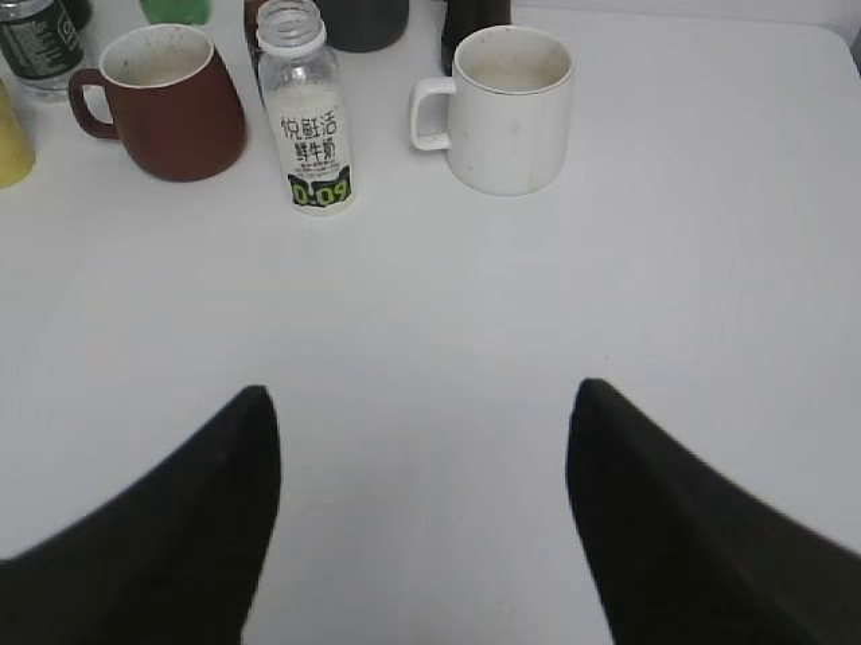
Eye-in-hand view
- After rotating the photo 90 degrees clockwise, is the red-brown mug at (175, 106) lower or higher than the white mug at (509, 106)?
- Higher
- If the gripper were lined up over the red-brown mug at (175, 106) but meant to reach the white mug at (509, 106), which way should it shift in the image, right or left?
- Right
